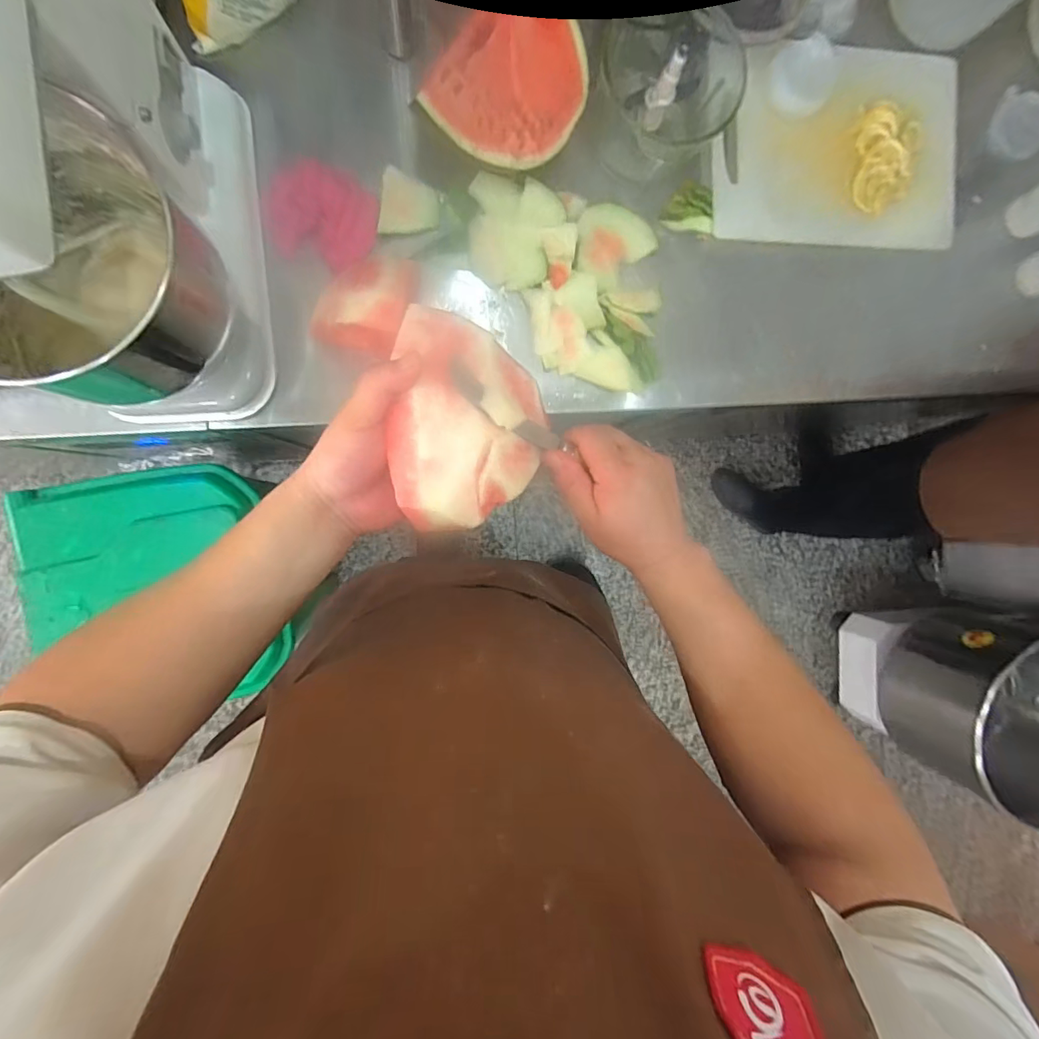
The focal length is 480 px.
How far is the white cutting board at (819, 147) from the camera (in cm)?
71.2
